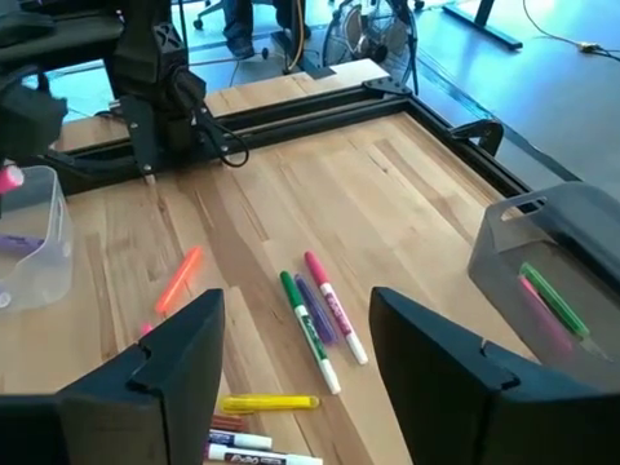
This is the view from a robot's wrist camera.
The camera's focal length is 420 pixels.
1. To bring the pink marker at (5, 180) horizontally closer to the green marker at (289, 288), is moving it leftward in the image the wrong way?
Yes
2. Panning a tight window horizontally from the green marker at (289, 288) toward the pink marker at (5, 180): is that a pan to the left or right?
Left
